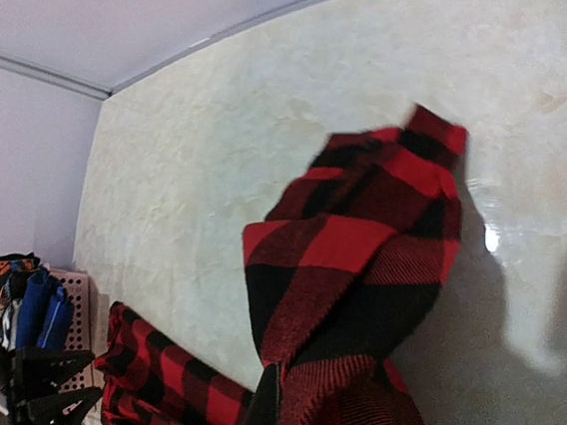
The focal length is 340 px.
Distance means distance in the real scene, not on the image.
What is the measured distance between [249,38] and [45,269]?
1.553 feet

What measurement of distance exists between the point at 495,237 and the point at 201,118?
1.049 ft

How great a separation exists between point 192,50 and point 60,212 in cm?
50.2

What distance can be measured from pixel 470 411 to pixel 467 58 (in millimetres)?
217

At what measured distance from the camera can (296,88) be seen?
0.914 feet

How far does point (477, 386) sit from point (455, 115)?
163mm

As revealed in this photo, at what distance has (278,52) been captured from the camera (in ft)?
0.993

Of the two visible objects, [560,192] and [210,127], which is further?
[210,127]

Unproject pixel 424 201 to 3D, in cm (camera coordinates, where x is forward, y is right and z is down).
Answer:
(16.8, 7.4, -0.6)

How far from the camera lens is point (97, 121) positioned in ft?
2.324

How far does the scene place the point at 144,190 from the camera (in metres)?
0.437

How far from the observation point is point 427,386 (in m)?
0.174

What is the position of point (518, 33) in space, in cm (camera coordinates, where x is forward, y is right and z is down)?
(16.0, 15.1, -11.3)

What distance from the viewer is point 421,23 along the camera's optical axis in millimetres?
207

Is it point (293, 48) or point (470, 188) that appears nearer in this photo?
point (470, 188)

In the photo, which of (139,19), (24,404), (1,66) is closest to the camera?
(24,404)

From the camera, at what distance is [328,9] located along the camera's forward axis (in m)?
0.268

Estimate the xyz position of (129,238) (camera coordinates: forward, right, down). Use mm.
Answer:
(449, -218, 39)

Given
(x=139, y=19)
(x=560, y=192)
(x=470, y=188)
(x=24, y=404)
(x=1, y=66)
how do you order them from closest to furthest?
(x=560, y=192)
(x=470, y=188)
(x=24, y=404)
(x=139, y=19)
(x=1, y=66)

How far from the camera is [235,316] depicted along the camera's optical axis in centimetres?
28.7

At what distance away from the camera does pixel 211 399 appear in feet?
0.902

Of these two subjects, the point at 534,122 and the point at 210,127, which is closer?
the point at 534,122

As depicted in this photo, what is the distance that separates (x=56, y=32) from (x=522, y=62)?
1.987 ft
